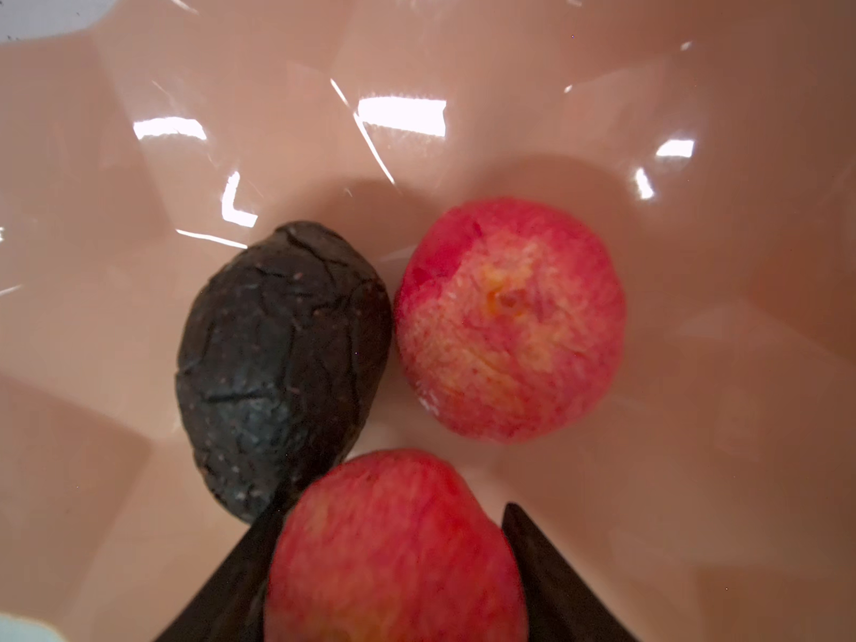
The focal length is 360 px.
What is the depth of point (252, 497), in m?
0.089
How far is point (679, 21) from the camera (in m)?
0.076
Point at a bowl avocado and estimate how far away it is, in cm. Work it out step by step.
Location: (281, 367)
Edge pixels: (187, 434), (384, 286)
Size in the image = √((384 - 187)² + (434 - 286)²) = 246 px
Physical size ≈ 6.2 cm
Depth = focal length × physical size / size in the image = 360 × 6.2 / 246 = 9.1 cm
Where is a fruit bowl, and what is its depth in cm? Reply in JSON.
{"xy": [725, 167], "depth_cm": 8.2}
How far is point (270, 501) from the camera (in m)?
0.089
